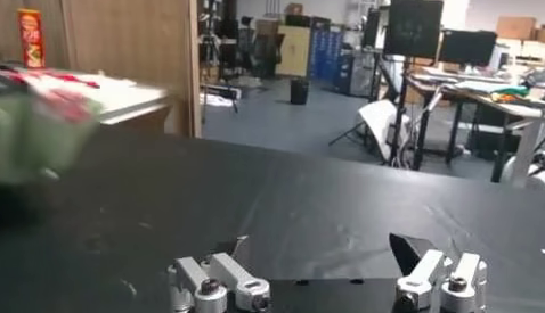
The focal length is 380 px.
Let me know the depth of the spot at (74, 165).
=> 0.574 meters
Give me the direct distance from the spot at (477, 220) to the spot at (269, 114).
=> 4.188 meters
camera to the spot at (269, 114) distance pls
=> 4.608 meters
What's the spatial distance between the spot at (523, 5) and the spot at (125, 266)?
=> 7.965 meters
